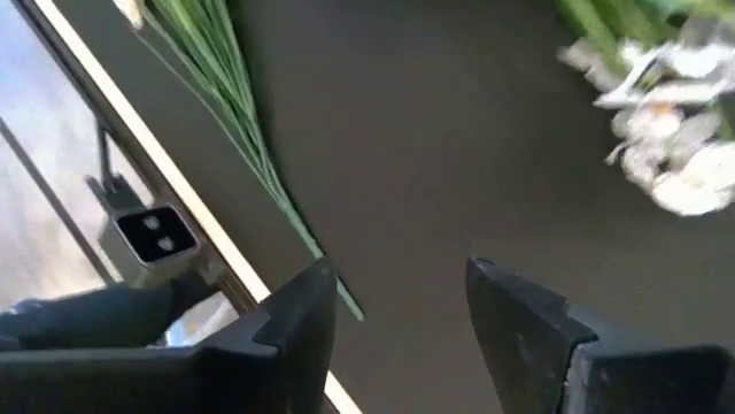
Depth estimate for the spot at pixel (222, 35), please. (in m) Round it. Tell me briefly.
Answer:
The spot at pixel (222, 35) is at a depth of 0.23 m.
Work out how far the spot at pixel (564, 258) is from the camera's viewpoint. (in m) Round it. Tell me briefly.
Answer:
The camera sees the spot at pixel (564, 258) at a depth of 0.18 m.
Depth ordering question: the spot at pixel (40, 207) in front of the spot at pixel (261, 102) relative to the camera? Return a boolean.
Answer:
false
